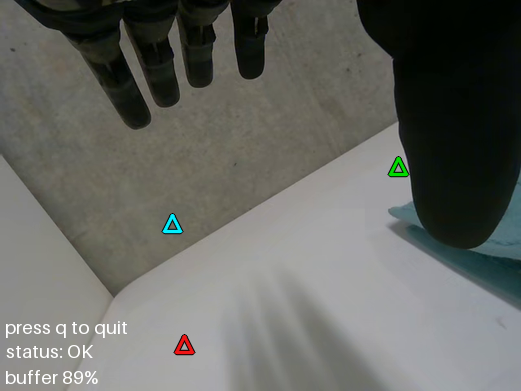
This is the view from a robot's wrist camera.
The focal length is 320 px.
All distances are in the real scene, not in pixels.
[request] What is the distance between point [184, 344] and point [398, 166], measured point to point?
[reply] 40.8 cm
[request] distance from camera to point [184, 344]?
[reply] 36.3 cm
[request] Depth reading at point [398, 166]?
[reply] 51.4 cm
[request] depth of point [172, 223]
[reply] 66.1 cm
